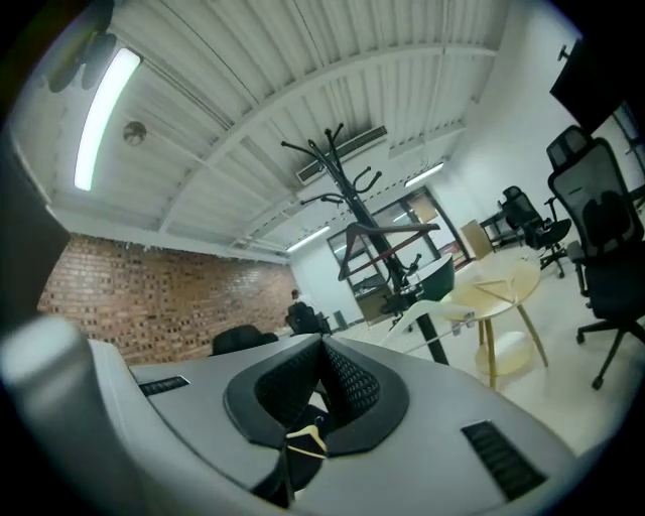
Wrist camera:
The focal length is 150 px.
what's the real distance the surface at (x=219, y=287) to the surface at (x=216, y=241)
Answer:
4.8 feet
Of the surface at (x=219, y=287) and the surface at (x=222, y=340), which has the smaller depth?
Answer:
the surface at (x=222, y=340)
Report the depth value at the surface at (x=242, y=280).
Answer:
12.1 feet
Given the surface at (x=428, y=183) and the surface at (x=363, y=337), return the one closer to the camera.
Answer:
the surface at (x=363, y=337)
